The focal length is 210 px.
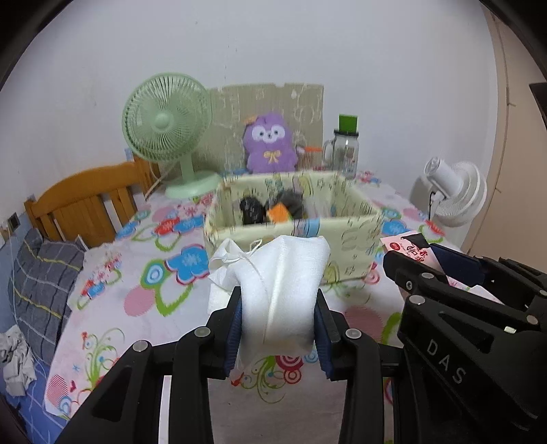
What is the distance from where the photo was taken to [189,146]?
1.386ft

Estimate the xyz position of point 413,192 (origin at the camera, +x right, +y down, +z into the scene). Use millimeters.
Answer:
(615, -206, 781)

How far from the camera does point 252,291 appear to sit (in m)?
0.105

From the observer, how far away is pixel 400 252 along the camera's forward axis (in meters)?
0.130

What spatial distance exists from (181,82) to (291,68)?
0.354 m

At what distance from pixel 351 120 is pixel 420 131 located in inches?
16.49

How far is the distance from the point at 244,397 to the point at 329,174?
330 millimetres

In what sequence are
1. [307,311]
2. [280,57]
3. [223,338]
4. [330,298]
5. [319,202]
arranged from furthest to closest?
[280,57], [319,202], [330,298], [307,311], [223,338]

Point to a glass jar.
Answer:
[345,150]

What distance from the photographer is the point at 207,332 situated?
74 millimetres

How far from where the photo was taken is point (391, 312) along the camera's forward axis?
0.219 metres

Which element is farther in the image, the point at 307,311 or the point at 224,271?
the point at 224,271

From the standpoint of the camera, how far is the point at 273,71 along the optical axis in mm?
487

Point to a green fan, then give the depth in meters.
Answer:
(168, 130), 0.362 meters

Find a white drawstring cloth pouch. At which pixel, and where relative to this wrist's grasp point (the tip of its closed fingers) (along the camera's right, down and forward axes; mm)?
(277, 283), offset (1, -11, -24)

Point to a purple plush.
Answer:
(270, 143)

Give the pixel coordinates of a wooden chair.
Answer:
(85, 205)

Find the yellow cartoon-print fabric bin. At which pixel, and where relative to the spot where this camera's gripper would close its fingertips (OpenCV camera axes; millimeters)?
(349, 239), offset (79, -33, 87)

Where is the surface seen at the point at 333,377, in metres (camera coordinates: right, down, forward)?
(0.022, 0.052, 0.064)

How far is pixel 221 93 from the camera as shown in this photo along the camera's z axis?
0.511m

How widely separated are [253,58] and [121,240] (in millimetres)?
609

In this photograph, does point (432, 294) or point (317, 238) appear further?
point (317, 238)

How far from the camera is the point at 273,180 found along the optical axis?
32.3cm
